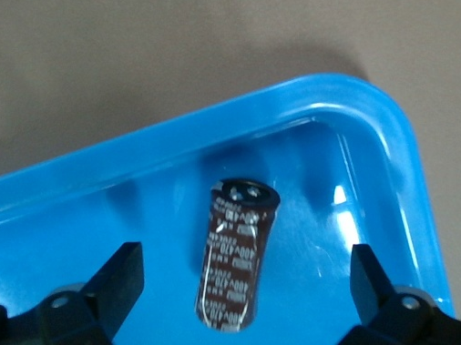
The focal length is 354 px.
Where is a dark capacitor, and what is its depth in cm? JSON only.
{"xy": [233, 259], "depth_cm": 14.4}
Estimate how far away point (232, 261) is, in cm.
14.4
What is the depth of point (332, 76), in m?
0.123
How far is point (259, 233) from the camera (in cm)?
14.1
